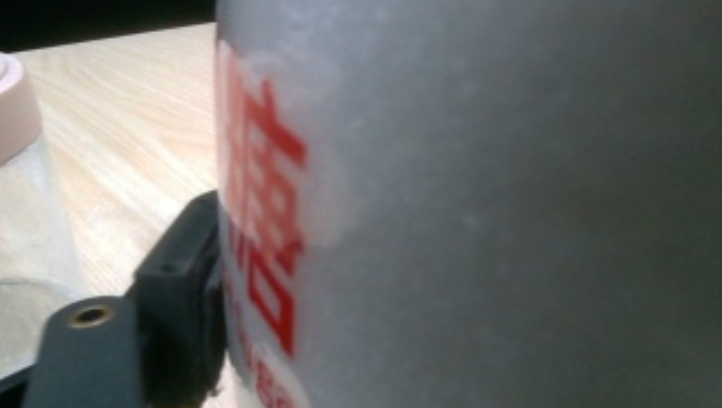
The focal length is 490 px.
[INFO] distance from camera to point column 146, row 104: 36.2 centimetres
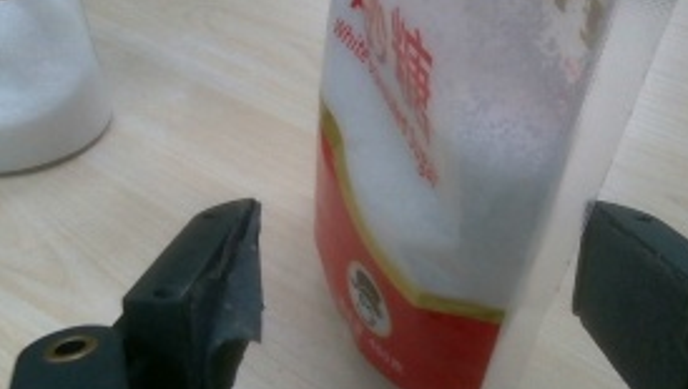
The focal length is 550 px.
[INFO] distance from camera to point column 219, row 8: 37.6 centimetres
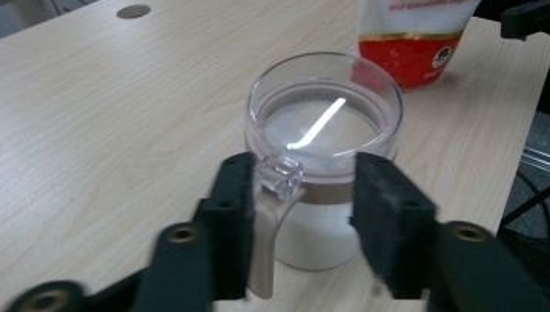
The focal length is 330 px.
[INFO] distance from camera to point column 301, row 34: 43.4 centimetres
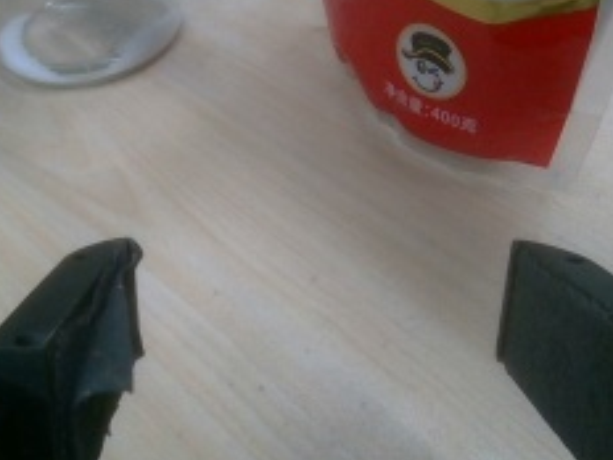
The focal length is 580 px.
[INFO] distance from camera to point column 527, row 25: 13.7 centimetres
